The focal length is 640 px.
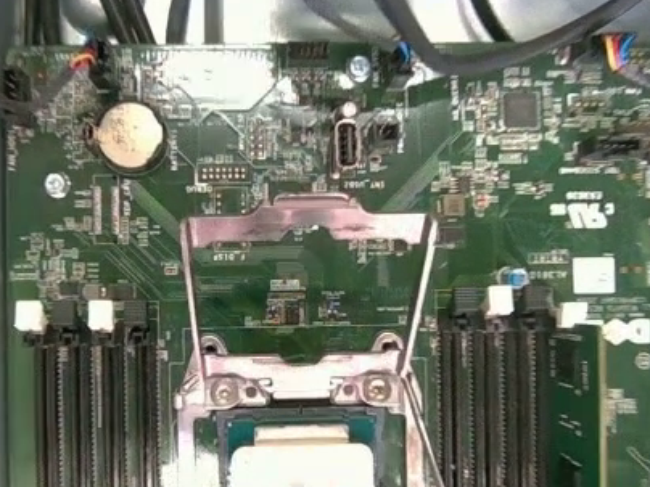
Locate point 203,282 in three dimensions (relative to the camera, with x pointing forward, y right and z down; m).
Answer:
(0.197, -0.038, 0.012)

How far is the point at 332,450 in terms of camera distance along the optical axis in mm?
189

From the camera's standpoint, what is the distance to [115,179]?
0.644 ft

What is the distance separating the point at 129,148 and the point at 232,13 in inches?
2.46

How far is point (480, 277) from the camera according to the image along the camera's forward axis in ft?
0.675

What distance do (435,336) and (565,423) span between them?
0.148ft

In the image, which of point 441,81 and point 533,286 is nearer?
point 533,286

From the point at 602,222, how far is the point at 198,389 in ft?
0.456

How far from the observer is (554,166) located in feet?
0.692

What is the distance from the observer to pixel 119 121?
0.192 metres

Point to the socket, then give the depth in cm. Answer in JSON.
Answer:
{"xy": [383, 391], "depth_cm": 19.4}

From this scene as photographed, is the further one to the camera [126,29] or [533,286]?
[126,29]

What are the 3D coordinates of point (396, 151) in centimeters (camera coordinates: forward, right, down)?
(20.6, 2.2, -2.9)

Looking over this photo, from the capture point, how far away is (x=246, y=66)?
0.203m

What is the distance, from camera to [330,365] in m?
0.194

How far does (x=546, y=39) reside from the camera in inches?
8.11

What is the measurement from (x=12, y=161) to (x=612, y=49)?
0.604 feet

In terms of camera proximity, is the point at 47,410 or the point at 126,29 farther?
the point at 126,29
